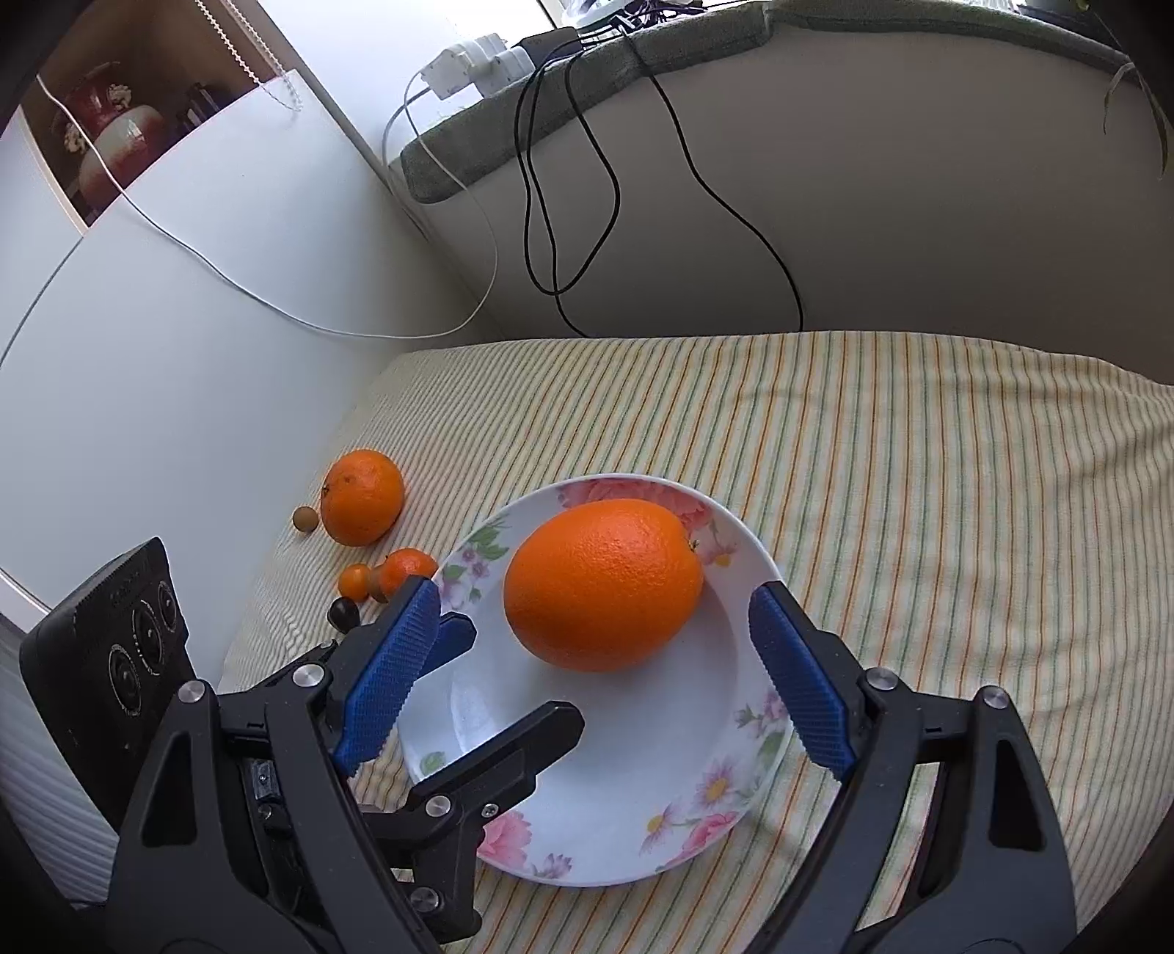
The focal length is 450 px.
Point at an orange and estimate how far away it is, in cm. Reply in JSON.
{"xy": [605, 581], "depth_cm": 14.2}
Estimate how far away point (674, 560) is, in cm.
14.9
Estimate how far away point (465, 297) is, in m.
0.582
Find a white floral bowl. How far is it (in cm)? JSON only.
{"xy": [687, 733], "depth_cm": 14.7}
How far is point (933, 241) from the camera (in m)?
0.251
